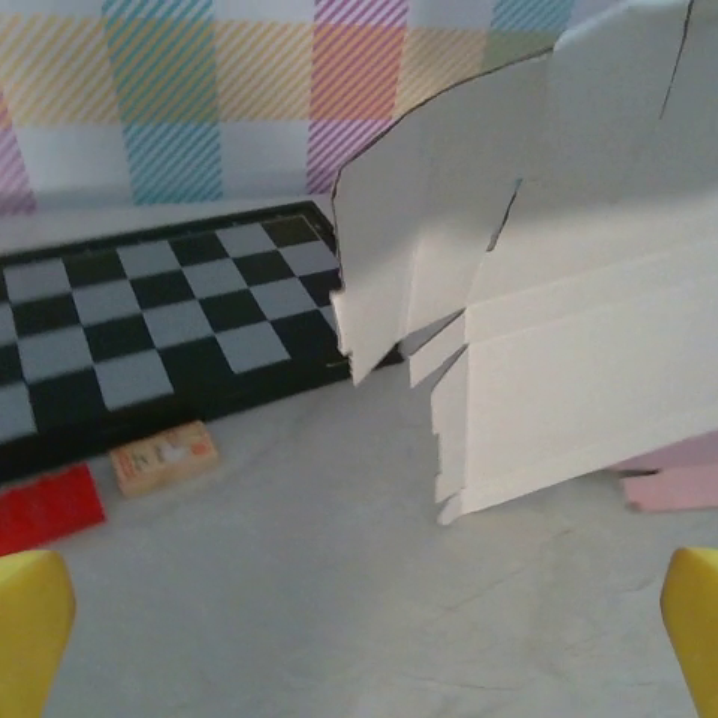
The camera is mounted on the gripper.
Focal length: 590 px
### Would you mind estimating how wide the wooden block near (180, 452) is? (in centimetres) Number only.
3.1

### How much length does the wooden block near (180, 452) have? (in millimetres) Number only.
58

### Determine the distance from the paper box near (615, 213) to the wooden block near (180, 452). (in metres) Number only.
0.278

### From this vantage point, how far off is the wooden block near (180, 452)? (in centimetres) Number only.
36.5

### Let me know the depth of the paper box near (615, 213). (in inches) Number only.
8.6

